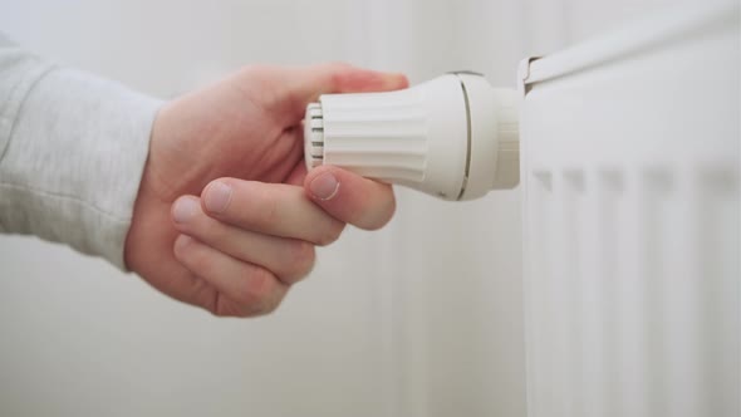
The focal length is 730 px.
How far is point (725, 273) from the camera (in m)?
0.204
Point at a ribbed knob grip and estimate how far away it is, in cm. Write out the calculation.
Pixel: (422, 136)
Edge pixels: (307, 131), (515, 141)
Span in pixels = √((515 - 307)² + (141 - 131)²) = 208 px
Actual span ≈ 9.0 cm
Distance = focal length × actual span / span in pixels = 730 × 9.0 / 208 = 31.6 cm
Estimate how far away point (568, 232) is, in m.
0.251
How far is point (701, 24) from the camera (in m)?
0.201
